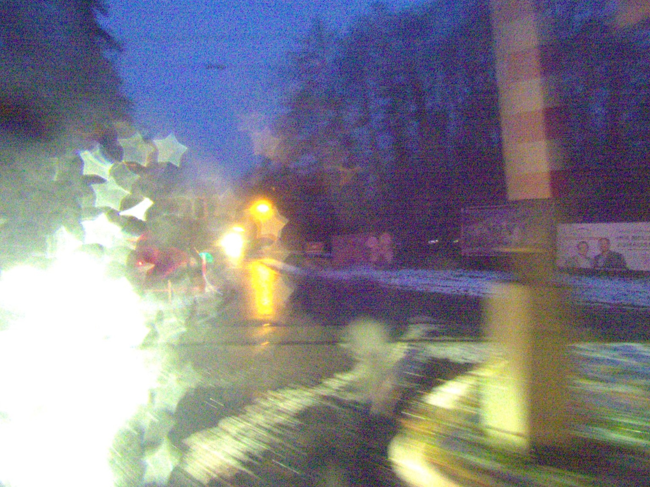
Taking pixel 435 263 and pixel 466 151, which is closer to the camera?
pixel 435 263

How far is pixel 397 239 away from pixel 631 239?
9.01 metres

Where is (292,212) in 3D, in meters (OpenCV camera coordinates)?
(-4.22, -3.94, 54.92)

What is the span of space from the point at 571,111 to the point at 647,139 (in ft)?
73.1

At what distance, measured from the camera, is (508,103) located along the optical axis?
2947 millimetres

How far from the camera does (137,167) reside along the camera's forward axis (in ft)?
85.1

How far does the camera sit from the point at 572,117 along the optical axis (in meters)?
2.66

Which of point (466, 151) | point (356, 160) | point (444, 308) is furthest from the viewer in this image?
point (356, 160)

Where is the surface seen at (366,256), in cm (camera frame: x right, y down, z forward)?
(209, 65, 2168)

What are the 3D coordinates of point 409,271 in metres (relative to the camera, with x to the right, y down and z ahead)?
(3.77, 1.26, 19.31)

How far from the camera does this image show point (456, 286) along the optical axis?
14.5 m

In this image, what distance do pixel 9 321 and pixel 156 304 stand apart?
123 inches

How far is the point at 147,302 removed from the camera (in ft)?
35.0

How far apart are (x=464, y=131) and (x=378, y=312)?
703 cm

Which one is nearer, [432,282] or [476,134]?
[476,134]

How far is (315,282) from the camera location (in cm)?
1759

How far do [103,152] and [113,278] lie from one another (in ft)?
57.3

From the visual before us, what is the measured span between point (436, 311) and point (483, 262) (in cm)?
964

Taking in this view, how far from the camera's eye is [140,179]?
2453 cm

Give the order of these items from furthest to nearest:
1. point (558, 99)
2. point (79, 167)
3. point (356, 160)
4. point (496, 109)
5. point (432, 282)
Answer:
point (356, 160) → point (79, 167) → point (432, 282) → point (496, 109) → point (558, 99)

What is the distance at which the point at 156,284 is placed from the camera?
10.3 meters

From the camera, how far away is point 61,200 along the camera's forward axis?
79.5 ft

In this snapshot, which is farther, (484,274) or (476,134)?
(484,274)
